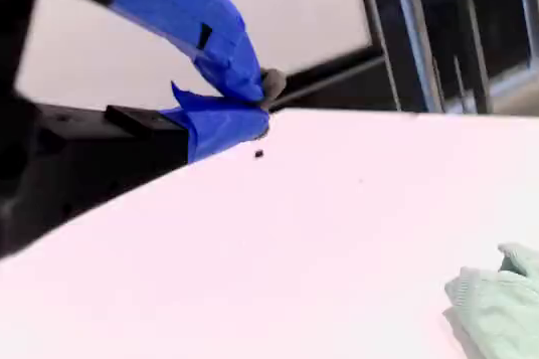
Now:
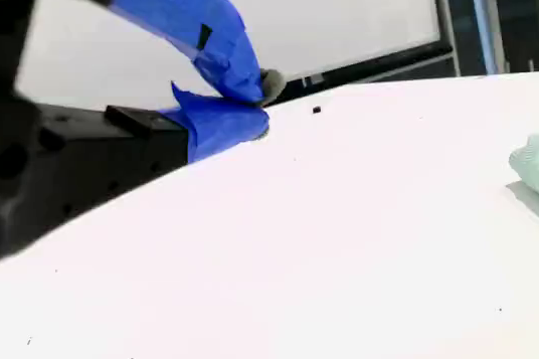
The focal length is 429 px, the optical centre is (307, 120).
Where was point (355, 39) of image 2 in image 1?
[289, 45]
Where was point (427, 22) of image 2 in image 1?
[358, 23]
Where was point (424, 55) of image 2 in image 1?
[358, 56]
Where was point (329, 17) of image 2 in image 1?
[260, 25]
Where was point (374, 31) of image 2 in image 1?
[307, 36]
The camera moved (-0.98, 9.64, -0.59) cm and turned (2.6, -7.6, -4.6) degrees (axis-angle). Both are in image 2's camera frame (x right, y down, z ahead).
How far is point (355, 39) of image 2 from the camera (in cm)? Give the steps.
In image 1: (289, 45)
Lens distortion: too large to triangulate
Estimated depth: about 149.9 cm
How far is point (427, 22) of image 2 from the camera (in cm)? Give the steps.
In image 1: (358, 23)
Lens distortion: too large to triangulate
Estimated depth: about 163.6 cm
